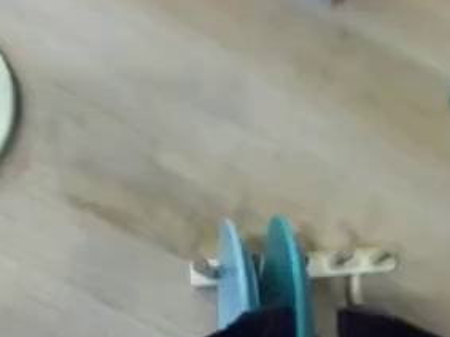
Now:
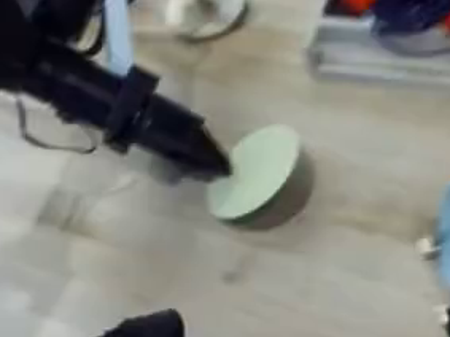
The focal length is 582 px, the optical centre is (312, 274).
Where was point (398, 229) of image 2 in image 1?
[168, 233]
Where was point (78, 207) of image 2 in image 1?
out of view
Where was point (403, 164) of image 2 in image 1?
[193, 118]
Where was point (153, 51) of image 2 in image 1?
out of view
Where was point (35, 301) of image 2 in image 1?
out of view
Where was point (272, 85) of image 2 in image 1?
out of view
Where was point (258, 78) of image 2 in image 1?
out of view
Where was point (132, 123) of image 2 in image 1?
out of view
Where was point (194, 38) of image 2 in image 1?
out of view
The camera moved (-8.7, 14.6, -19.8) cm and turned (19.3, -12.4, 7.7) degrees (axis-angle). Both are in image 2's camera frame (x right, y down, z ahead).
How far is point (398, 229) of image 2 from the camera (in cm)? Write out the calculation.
Same point in image 1: (168, 233)
Lens distortion: small
With the camera's turn undone = (168, 233) rotated by (-19.3, 12.4, -7.7) degrees = (304, 443)
Disparity in y = 443 - 229 = 214 px
Pixels from centre = 443 - 274 = 169 px
Depth = (focal length * move down - pixels from centre * move ahead) / disparity = (582 * 14.6 - 169 * (-19.8)) / 214 = (8497.2 - (-3346.2)) / 214 = 11843.4 / 214 = 55.3 cm
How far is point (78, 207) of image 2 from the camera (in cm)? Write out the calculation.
Same point in image 1: out of view, so can't triangulate
Depth ≈ 63.1 cm
